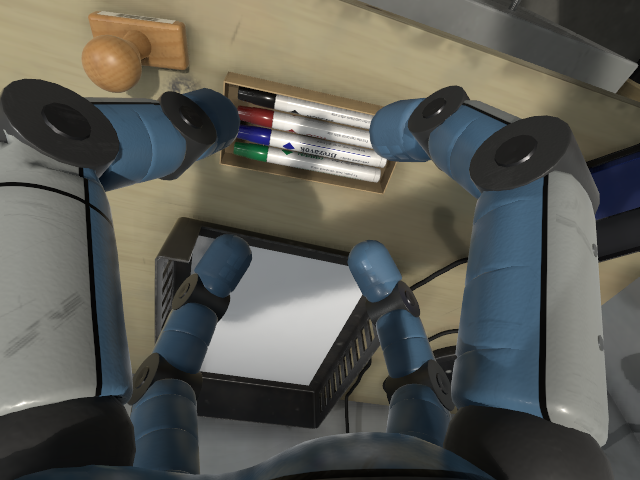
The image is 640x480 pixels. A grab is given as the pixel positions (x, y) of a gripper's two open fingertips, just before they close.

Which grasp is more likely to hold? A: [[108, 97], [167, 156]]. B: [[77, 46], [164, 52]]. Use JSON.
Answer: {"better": "B", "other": "misses"}

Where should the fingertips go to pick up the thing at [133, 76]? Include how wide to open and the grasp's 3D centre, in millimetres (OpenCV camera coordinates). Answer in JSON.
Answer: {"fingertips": [[87, 15], [154, 93]], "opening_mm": 53, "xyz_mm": [-126, -117, 235]}

